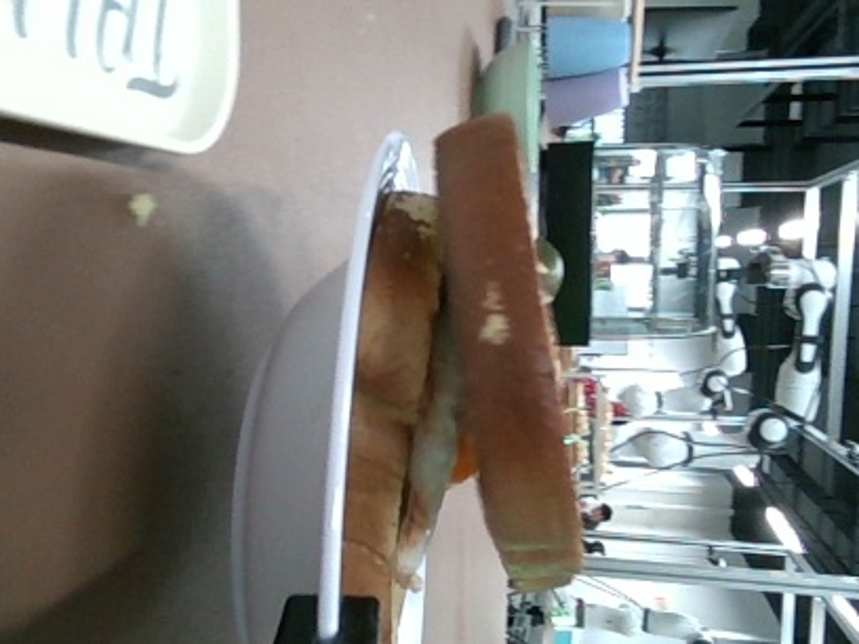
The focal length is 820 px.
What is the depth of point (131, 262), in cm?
20.7
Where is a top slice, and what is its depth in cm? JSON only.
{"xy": [512, 354], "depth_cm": 16.3}
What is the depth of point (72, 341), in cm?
18.4
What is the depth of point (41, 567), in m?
0.175
